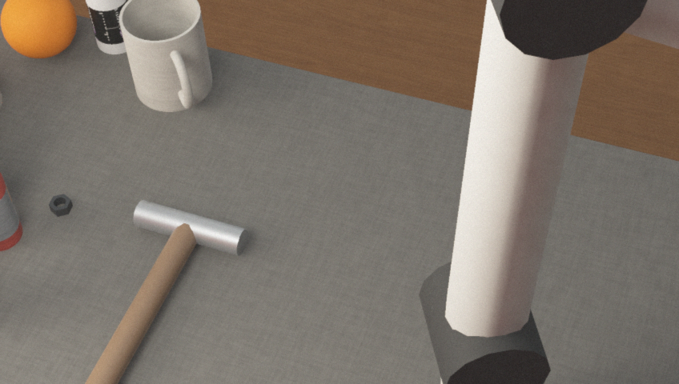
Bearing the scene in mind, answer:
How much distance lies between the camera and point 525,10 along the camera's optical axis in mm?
615

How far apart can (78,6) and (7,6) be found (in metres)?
1.085

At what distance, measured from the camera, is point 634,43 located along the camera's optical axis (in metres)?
2.272

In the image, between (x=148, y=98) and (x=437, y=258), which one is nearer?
(x=437, y=258)

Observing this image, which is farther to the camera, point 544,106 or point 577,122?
point 577,122

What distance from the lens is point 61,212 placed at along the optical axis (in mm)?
1233

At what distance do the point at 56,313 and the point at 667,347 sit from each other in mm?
560

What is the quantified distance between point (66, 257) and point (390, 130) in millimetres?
353

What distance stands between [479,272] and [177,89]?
571mm

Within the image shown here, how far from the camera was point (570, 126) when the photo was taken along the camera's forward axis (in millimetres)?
727

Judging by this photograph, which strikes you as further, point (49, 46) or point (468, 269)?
point (49, 46)

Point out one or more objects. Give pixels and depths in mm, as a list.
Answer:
- nut (59,201): 1243 mm

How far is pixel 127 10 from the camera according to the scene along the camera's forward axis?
1.285m

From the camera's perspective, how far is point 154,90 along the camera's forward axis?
129.9 cm

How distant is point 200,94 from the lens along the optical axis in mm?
1323

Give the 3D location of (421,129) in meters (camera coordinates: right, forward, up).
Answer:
(0.085, 1.290, 0.065)

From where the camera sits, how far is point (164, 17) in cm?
132.5

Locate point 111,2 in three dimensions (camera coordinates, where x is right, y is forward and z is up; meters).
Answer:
(-0.243, 1.326, 0.202)
